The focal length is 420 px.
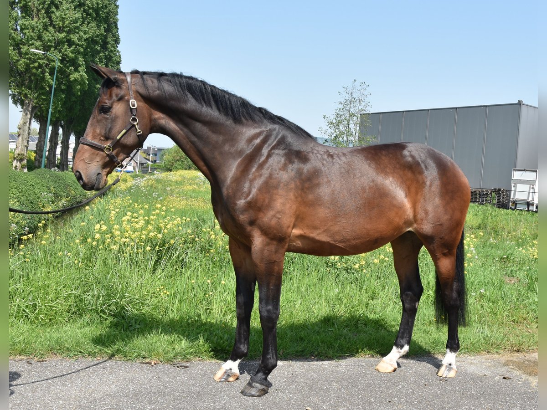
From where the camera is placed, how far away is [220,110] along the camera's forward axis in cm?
371

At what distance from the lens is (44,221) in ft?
25.0

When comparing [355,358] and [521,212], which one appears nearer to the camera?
[355,358]

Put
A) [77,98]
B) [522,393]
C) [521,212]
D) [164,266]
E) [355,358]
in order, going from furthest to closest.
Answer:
[77,98], [521,212], [164,266], [355,358], [522,393]

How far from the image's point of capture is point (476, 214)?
1457cm

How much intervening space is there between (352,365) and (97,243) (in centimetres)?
388

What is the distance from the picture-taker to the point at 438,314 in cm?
473

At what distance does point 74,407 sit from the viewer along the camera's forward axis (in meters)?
3.08

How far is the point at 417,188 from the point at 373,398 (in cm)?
196

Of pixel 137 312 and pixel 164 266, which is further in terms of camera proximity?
pixel 164 266

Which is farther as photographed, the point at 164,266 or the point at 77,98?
the point at 77,98

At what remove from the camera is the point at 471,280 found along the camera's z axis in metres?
6.50

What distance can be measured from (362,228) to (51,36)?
3011 cm

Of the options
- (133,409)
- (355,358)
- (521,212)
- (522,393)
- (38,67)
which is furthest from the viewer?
(38,67)

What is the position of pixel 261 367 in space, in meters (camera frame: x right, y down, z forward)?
(-0.10, 1.39, 3.62)

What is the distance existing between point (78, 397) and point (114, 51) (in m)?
37.7

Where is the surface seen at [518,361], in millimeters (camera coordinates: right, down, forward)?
(2559, 1632, 4418)

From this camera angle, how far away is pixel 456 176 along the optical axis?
4.23 m

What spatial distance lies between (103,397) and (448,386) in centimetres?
292

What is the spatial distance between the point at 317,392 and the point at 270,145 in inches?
84.3

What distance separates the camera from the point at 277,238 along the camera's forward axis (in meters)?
3.56

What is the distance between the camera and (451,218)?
4.15m

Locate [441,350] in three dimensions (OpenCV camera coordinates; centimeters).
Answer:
(183, 159, 462)
